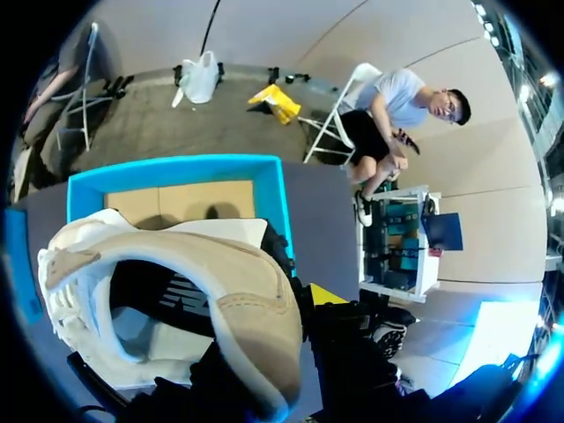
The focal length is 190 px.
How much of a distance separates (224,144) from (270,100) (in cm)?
45.8

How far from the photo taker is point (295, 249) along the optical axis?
1.529 ft

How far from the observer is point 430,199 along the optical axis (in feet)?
3.37

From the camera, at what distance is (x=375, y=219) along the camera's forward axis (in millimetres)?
1370

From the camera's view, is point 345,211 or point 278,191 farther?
point 345,211

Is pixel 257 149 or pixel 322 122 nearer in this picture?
pixel 257 149

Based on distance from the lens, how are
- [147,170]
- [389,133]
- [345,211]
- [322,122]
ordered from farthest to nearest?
1. [322,122]
2. [389,133]
3. [345,211]
4. [147,170]

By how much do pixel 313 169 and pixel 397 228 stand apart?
1.06m

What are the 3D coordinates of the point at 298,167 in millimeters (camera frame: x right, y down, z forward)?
(10, -131, 487)

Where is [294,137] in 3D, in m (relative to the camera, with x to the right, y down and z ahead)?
(0.001, -0.643, 1.401)

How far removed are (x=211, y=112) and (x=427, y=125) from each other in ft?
6.92

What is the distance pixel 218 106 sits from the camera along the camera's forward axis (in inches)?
43.45

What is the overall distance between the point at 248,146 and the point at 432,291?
2030mm

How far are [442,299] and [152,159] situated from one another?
6.621 ft

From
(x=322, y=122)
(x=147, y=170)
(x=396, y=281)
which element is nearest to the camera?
(x=147, y=170)

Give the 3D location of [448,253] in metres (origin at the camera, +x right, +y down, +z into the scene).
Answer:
(1.411, 0.336, 1.252)

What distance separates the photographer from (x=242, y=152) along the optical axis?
118.0cm

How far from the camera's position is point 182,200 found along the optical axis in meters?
0.33

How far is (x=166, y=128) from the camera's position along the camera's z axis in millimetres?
913

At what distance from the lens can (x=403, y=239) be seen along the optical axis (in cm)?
121.4

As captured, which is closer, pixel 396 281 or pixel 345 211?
pixel 345 211

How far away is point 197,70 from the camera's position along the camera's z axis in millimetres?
812

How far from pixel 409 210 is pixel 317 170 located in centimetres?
112.2
